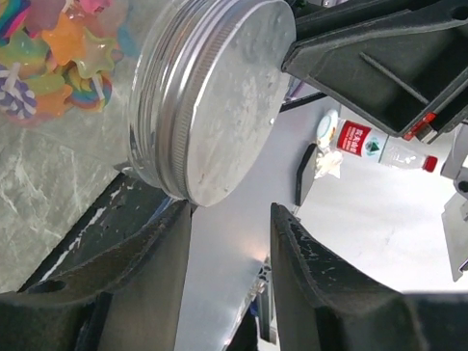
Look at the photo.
Input: the metal lid less than 0.7 inches from the end effector fingertips
Output: No.
